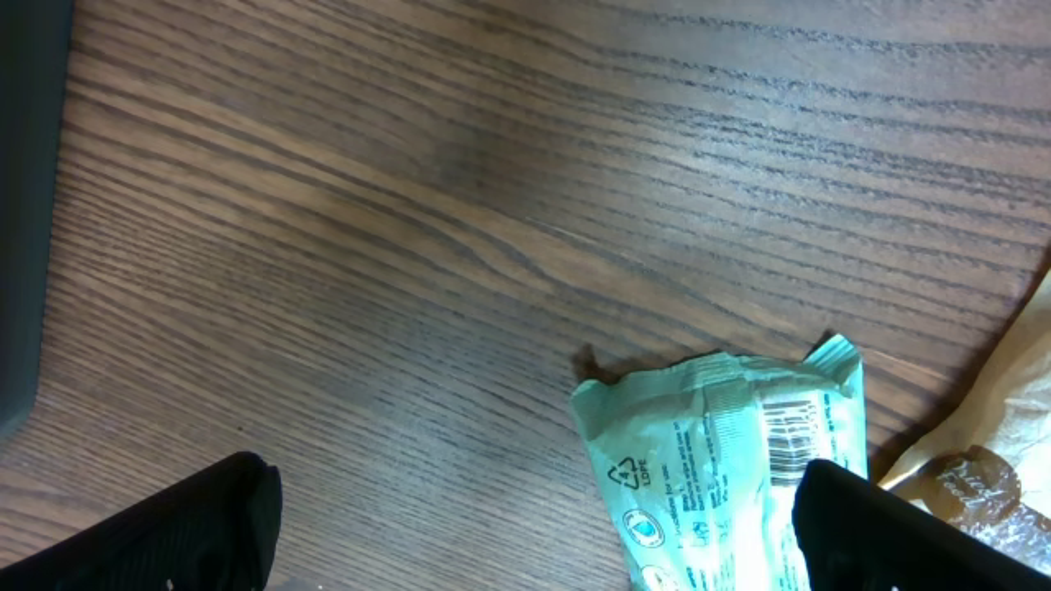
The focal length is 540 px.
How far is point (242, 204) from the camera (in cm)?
16.5
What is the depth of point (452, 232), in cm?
16.0
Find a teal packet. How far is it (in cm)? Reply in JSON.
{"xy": [706, 432], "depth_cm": 14.6}
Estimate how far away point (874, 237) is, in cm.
14.6
